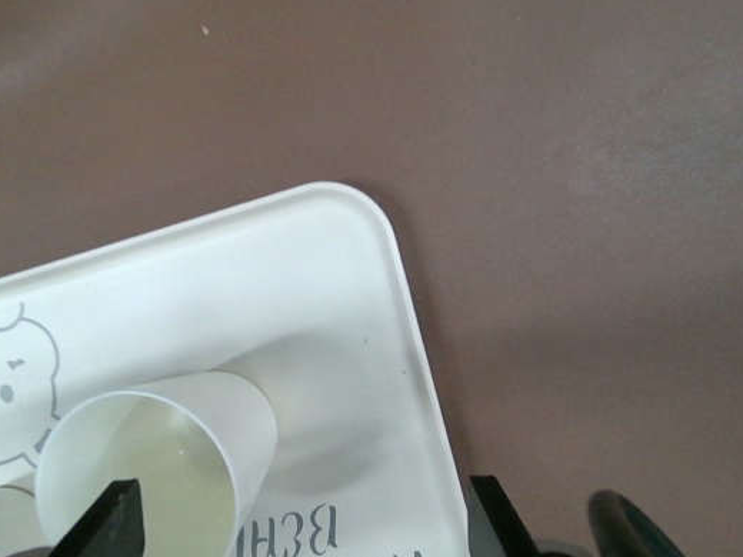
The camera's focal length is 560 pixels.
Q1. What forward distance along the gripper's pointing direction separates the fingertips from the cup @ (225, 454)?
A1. 3cm

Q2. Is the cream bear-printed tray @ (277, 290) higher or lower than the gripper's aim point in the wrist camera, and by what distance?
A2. up 5cm

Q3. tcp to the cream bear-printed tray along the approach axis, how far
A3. 10cm

